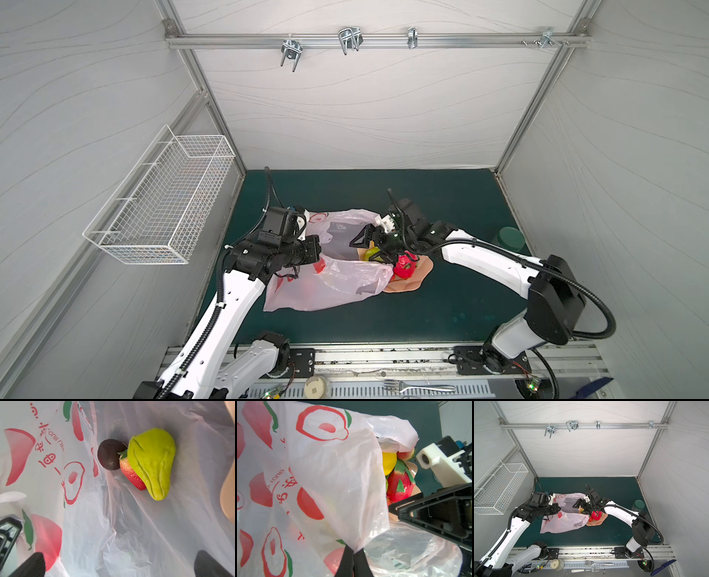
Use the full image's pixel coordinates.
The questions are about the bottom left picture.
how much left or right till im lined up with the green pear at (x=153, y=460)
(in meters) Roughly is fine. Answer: right by 0.05
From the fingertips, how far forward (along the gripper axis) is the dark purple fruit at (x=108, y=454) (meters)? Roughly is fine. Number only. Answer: 0.22
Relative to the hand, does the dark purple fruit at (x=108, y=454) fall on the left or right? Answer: left
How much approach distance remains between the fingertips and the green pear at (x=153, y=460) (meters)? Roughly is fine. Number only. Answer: 0.14
